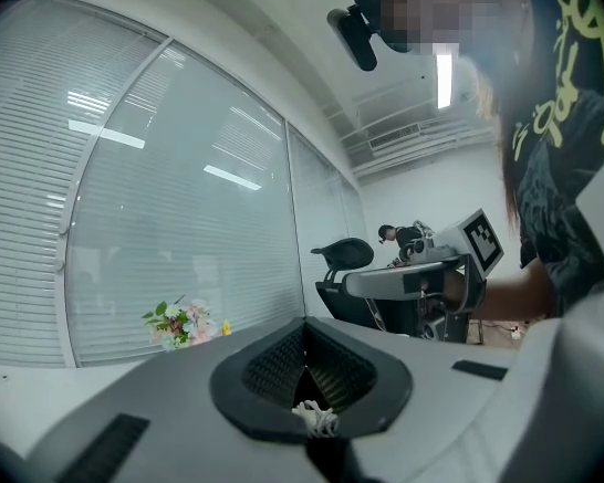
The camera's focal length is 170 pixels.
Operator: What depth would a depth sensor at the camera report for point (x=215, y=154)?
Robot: 0.7 meters
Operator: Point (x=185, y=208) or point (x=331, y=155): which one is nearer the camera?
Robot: Point (x=185, y=208)
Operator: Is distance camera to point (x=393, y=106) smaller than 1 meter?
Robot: No
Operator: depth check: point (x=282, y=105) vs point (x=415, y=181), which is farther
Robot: Point (x=415, y=181)
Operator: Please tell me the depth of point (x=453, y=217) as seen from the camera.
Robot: 2.2 meters
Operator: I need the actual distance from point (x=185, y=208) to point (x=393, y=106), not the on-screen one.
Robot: 3.2 meters
